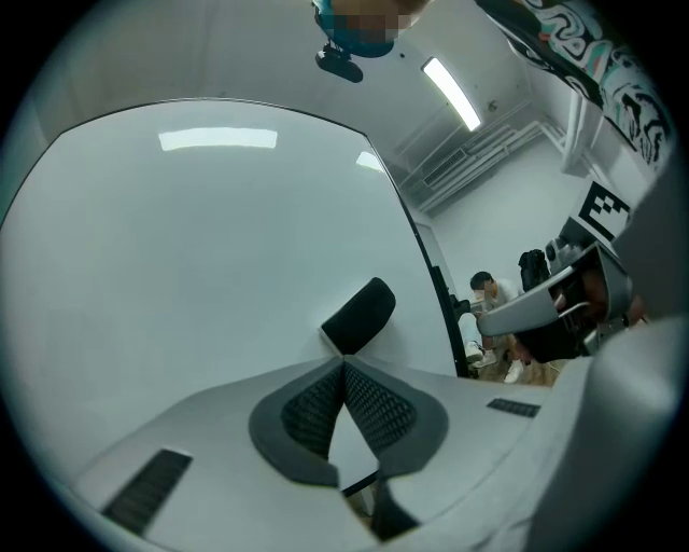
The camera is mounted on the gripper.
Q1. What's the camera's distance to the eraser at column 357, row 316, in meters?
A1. 0.187 meters

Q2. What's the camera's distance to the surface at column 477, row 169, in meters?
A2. 2.105 meters

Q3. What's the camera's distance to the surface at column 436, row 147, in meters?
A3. 2.378 meters

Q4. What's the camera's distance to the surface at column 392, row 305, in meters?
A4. 0.218 meters

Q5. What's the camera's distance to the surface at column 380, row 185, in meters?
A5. 0.376 meters

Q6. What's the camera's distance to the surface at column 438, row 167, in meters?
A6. 2.558 meters

